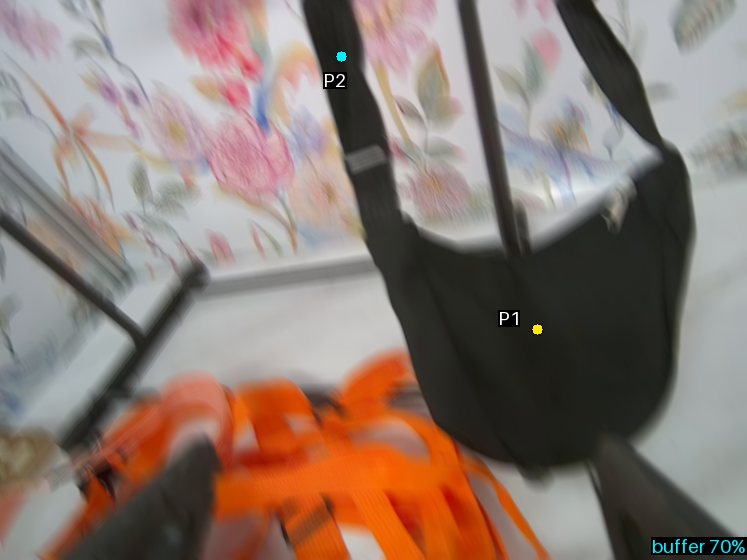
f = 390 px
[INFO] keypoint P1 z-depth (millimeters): 329
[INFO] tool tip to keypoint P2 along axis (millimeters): 158
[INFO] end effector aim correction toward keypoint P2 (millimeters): 34 left and 77 up
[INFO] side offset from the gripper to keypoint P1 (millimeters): 110 right
